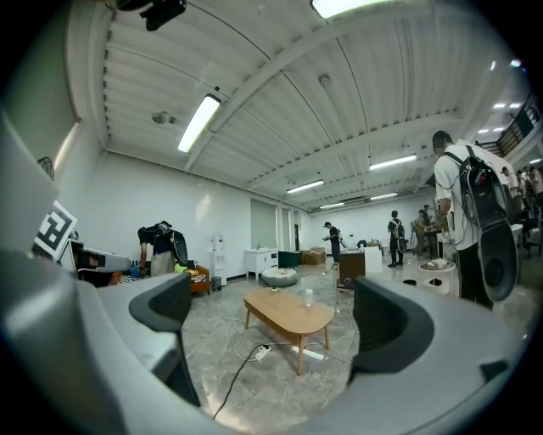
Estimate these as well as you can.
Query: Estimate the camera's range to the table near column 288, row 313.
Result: The table near column 288, row 313 sits about 0.91 m away.
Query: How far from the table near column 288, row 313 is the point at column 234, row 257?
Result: approx 2.69 m
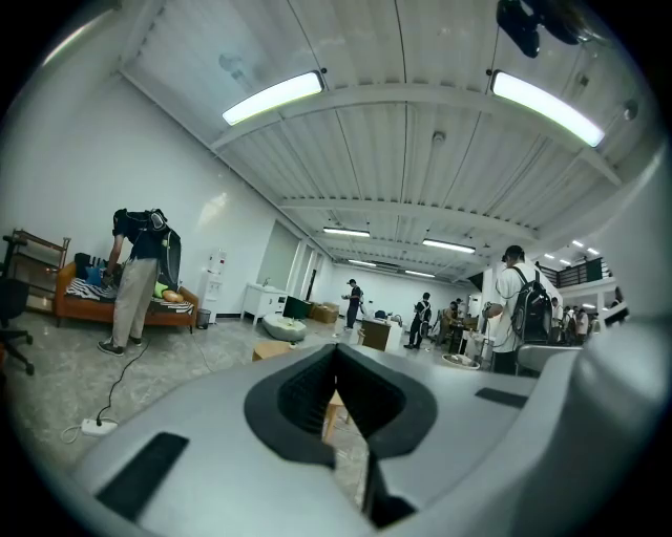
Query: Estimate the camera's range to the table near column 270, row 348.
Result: The table near column 270, row 348 sits about 1.24 m away.
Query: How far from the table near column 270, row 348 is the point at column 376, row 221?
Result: approx 3.26 m
